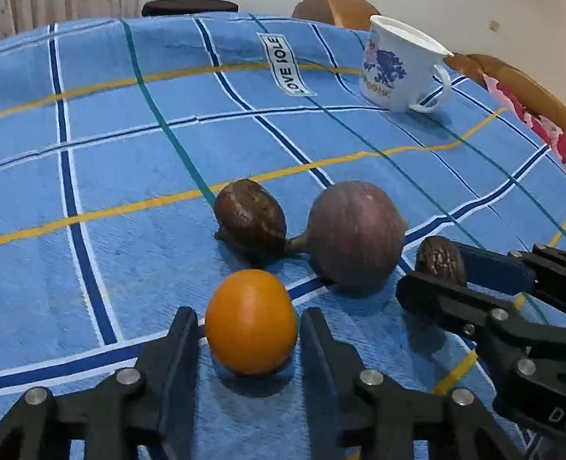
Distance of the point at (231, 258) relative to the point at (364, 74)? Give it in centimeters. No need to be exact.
Roughly 30 centimeters.

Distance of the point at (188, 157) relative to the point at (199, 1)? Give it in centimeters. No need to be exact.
Roughly 212 centimeters.

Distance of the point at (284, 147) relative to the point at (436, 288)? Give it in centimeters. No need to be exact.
Roughly 15 centimeters.

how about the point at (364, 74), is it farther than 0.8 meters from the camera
no

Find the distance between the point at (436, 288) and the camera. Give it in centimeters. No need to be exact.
Depth: 12 centimeters.

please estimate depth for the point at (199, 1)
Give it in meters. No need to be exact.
1.66 meters.

